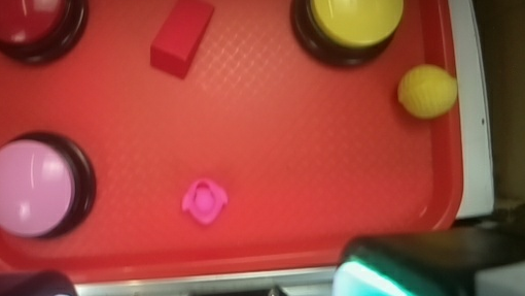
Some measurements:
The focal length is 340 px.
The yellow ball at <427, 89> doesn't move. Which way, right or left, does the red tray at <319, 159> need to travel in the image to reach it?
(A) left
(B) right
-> (B)
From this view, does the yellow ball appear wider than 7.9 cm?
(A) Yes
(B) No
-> (B)
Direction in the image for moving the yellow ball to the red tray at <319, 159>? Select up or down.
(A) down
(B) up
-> (A)
